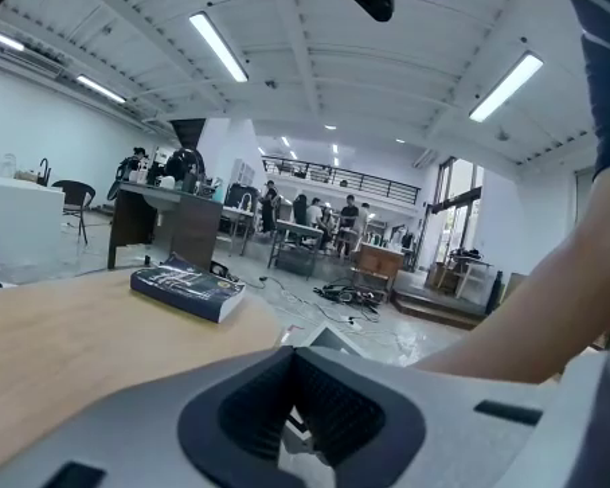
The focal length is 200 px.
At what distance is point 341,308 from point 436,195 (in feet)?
13.71

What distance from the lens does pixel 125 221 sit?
132.8cm

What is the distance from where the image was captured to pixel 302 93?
285.9cm

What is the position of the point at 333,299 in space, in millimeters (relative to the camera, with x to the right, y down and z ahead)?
(339, 639, 2301)

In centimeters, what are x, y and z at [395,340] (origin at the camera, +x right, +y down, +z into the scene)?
(79.6, 83.5, 159.4)

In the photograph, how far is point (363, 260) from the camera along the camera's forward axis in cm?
292.2

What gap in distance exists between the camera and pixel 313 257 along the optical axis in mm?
3286

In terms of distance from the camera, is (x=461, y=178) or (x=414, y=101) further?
(x=461, y=178)

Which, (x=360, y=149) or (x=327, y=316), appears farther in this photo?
(x=360, y=149)

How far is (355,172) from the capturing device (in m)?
4.58

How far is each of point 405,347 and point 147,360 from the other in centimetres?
180.0

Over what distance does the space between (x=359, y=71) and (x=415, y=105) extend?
38.37 inches

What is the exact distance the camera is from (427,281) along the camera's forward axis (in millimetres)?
4217

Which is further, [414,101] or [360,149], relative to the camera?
[360,149]

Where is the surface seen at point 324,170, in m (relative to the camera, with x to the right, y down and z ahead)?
(0.467, -1.740, 4.629)

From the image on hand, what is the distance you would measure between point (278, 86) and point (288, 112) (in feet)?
1.73

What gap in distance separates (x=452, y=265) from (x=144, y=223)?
5.37 meters

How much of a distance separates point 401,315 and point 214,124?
16.106ft

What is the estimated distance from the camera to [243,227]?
146.73 inches

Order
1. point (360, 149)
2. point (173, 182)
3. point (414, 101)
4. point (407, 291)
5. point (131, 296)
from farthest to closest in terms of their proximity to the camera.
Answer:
point (360, 149) → point (407, 291) → point (414, 101) → point (173, 182) → point (131, 296)

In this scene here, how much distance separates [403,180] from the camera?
4.50m

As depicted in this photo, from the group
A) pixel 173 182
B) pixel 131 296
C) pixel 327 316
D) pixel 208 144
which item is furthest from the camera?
pixel 208 144

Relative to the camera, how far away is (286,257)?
3.33 meters
